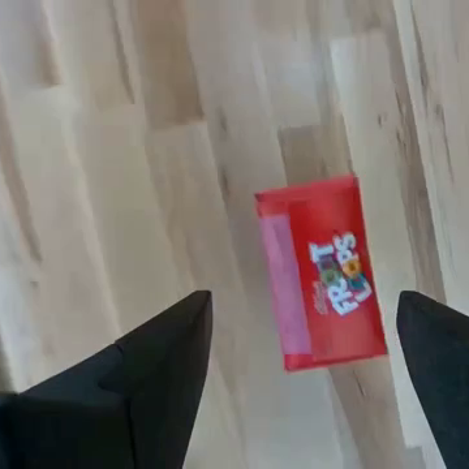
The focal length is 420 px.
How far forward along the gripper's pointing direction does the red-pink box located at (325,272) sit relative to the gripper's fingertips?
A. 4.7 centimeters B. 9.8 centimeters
A
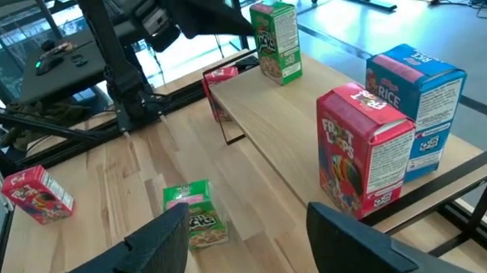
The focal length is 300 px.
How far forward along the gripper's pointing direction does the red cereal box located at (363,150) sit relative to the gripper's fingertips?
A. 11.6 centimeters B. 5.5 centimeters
A
